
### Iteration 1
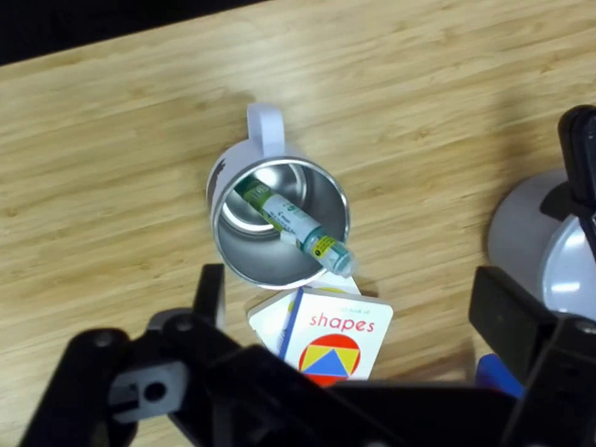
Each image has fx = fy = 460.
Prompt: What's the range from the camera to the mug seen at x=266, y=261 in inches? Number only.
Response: 13.1


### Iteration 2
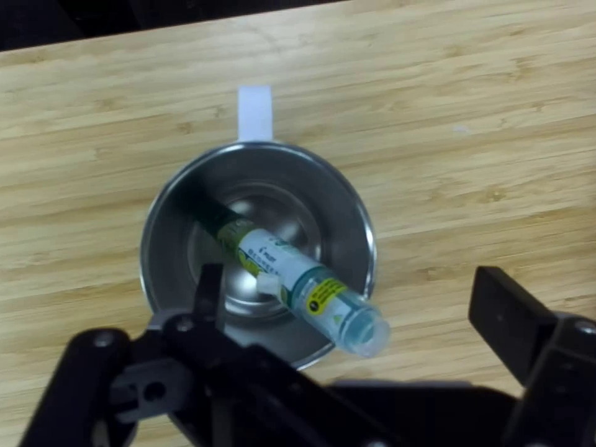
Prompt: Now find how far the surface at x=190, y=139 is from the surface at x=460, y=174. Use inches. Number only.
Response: 6.2

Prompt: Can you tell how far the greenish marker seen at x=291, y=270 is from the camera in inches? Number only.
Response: 6.7

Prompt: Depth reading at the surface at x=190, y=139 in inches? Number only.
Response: 10.2

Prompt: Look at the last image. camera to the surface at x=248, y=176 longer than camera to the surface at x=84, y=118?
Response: no

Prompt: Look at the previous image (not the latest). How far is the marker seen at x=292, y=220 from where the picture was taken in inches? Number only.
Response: 11.9

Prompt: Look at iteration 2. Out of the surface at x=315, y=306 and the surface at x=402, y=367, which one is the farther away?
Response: surface at x=402, y=367

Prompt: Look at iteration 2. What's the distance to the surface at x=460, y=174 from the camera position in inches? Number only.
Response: 10.8

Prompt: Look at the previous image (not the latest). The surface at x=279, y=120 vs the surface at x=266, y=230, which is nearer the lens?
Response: surface at x=279, y=120

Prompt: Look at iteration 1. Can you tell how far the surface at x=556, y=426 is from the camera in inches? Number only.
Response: 3.1

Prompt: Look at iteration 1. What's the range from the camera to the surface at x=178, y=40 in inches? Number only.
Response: 12.8

